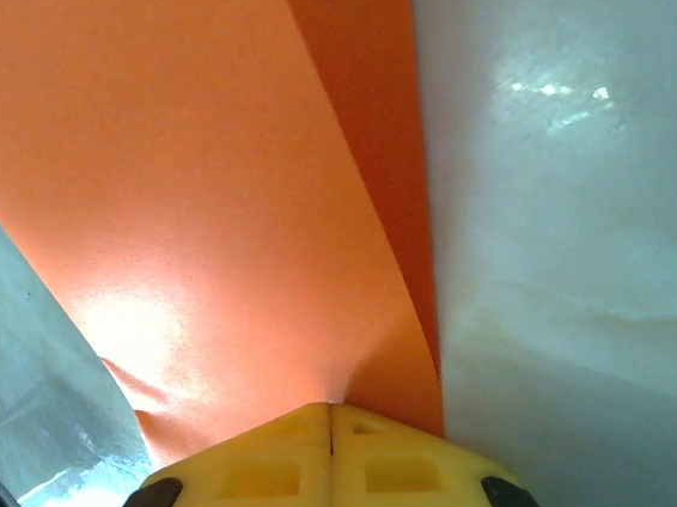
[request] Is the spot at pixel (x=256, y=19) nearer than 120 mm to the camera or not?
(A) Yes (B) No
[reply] A
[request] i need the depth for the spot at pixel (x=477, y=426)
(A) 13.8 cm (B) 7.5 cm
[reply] B
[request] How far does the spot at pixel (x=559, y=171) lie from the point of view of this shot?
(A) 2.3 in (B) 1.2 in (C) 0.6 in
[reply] A
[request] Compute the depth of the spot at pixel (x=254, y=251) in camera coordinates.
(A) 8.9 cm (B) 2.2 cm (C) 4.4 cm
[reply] A
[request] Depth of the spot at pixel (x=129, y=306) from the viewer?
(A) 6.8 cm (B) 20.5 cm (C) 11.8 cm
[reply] C
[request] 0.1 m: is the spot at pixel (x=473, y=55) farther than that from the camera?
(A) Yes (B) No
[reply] B
